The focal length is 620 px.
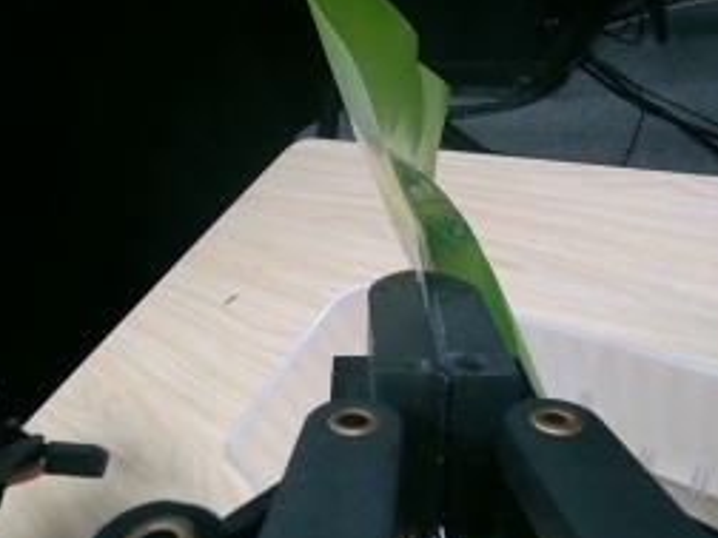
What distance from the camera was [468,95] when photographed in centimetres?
175.8

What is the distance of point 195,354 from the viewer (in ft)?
1.713

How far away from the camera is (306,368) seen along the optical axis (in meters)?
0.346

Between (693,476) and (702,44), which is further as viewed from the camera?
(702,44)

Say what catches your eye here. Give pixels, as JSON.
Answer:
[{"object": "pouch", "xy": [397, 101]}]

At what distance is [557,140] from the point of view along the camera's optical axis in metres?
1.527

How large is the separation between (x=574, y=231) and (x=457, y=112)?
4.471ft

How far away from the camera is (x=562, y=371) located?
29.9 centimetres

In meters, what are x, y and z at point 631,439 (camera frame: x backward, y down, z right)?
(-0.302, 0.085, 0.135)

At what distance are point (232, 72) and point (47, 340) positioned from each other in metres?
0.626

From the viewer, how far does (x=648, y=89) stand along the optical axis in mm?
1503

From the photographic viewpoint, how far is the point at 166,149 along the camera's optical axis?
1.163m

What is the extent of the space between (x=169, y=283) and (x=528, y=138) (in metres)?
1.198

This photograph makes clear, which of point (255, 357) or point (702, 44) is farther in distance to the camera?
point (702, 44)

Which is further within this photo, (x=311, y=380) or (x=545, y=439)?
(x=311, y=380)

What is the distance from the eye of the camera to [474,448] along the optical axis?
0.258 ft

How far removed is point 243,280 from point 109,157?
0.632 m

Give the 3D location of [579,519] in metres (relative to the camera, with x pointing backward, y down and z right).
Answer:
(-0.055, 0.023, 0.020)
